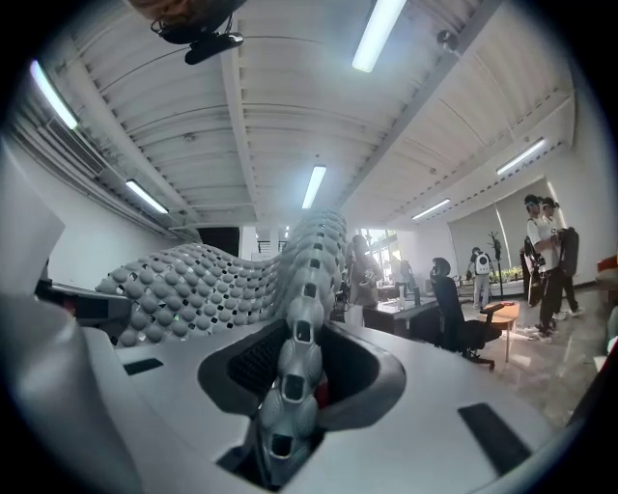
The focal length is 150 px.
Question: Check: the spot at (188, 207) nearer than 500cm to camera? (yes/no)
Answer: yes

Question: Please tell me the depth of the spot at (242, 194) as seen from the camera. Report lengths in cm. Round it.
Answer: approximately 268cm

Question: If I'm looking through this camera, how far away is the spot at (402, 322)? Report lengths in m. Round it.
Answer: approximately 1.24m

